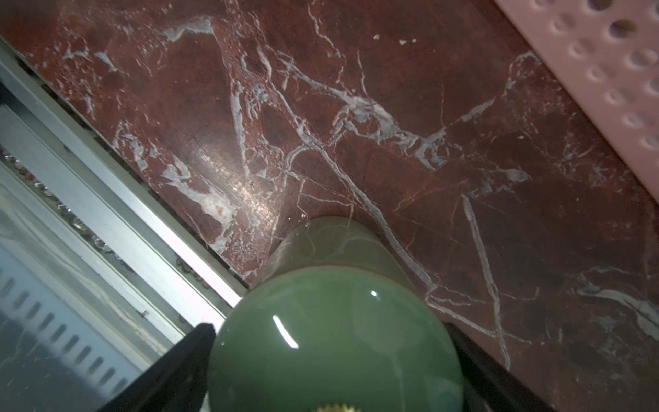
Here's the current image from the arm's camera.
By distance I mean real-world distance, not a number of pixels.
The straight-line distance between the point at (446, 152) and the point at (389, 305) is 112 millimetres.
The distance separating the point at (509, 207) and the point at (548, 344) is roughly 94 millimetres.
The straight-line distance between the point at (448, 272) and the point at (492, 197) is 52 millimetres.
